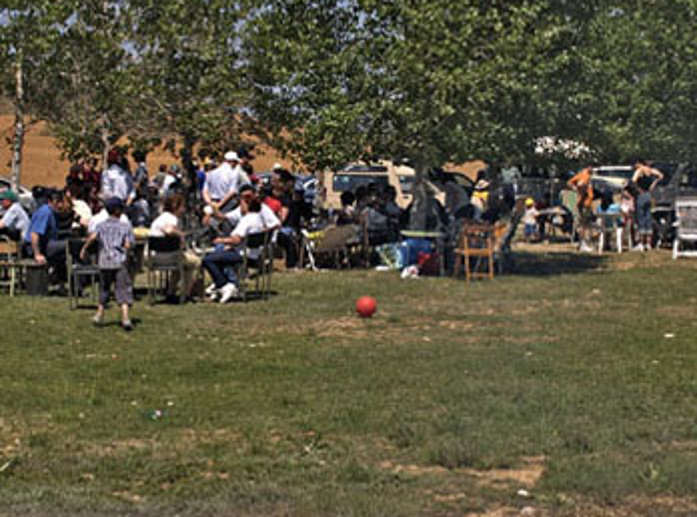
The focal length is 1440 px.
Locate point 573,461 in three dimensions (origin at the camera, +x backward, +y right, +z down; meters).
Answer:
(-9.67, 1.50, 1.36)

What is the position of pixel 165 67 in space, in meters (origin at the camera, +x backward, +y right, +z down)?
(-37.43, -4.77, -4.97)

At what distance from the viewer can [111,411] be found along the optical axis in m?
11.4

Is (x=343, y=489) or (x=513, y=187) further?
(x=513, y=187)

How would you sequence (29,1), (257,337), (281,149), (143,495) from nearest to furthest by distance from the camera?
(143,495), (257,337), (281,149), (29,1)

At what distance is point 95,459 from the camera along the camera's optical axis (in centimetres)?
980

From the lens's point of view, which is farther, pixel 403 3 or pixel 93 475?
pixel 403 3

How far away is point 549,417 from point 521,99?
41.8ft

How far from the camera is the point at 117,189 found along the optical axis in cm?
2054

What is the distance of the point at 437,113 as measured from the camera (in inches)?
875

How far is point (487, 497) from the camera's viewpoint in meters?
8.81

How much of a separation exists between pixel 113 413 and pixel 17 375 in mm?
2029

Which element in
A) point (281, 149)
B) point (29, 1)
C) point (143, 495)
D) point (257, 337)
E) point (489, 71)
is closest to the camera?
point (143, 495)

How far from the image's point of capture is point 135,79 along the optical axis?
1435 inches

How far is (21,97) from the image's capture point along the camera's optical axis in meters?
38.3

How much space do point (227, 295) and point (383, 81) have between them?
18.8 feet

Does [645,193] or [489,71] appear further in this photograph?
[645,193]

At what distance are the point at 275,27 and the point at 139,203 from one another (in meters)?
3.99

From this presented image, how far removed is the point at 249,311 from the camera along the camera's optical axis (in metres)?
17.6

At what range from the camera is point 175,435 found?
10543 mm

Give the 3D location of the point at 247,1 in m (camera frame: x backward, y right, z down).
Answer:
(-35.77, -2.51, -6.39)

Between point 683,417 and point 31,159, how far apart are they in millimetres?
67255

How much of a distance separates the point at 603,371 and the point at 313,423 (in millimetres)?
3554
